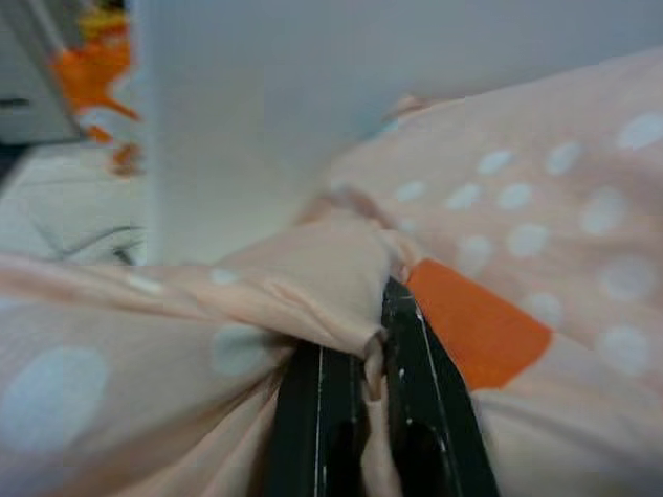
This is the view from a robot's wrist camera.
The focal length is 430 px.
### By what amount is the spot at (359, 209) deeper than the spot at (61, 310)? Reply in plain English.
My estimate is 91mm.

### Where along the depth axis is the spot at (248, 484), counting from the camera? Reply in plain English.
The camera is 65mm from the spot at (248, 484).

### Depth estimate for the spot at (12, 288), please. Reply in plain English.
Its depth is about 76mm.

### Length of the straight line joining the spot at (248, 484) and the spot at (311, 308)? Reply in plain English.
Close to 29mm.

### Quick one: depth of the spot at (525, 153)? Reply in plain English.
I'd say 135mm.

